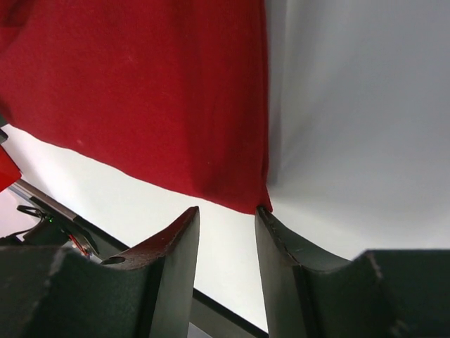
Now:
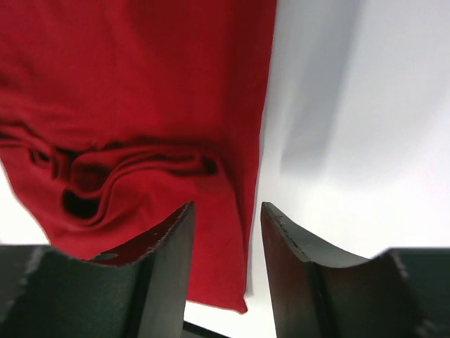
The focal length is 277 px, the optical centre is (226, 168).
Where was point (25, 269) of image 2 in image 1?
on the gripper
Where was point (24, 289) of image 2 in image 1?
on the gripper
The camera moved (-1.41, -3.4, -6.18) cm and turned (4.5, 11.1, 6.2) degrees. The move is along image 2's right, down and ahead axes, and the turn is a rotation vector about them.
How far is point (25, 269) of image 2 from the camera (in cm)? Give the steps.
Match in image 1: it moves with the camera, so can't triangulate
Estimated depth ≈ 3.3 cm
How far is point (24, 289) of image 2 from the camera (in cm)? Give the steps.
Match in image 1: it moves with the camera, so can't triangulate
Estimated depth ≈ 3.2 cm
